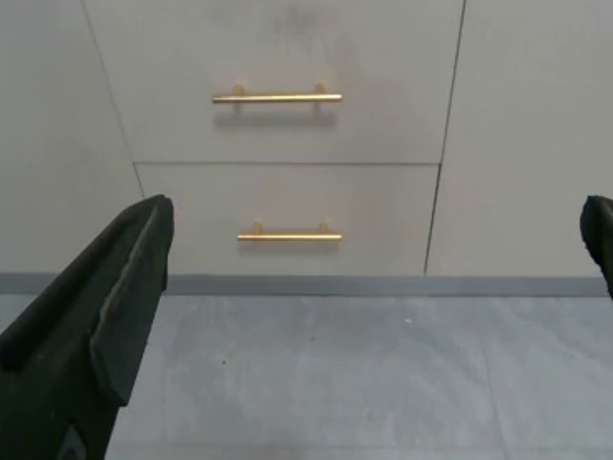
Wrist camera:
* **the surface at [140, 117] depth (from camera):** 0.679 m.
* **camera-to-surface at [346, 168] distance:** 0.710 m.
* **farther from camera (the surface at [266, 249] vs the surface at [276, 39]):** The surface at [266, 249].
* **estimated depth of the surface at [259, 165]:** 0.716 m.
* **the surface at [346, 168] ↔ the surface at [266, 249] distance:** 0.200 m.
